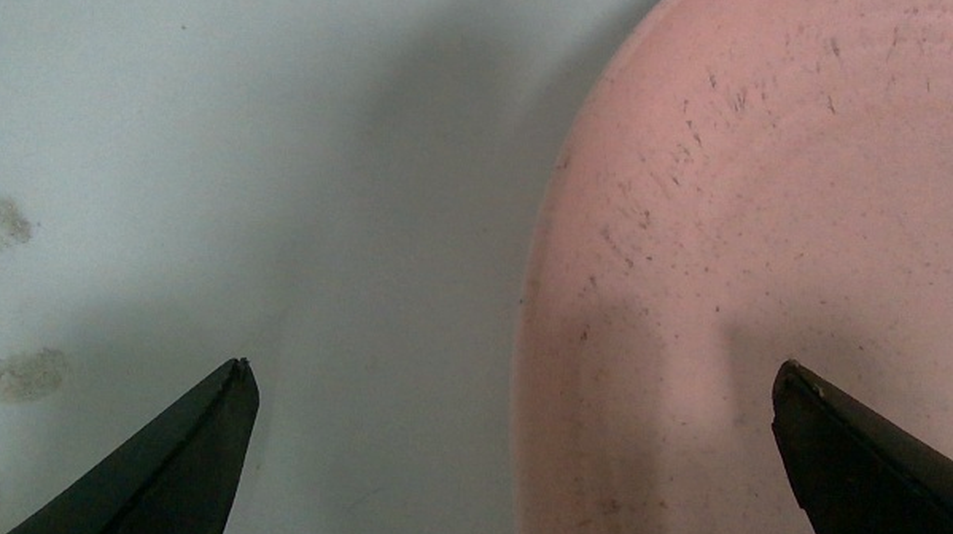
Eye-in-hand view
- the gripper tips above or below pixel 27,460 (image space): above
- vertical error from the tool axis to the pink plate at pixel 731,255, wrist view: up 2 mm
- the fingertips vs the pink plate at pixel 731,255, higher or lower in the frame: lower
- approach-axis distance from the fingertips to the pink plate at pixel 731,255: 30 mm
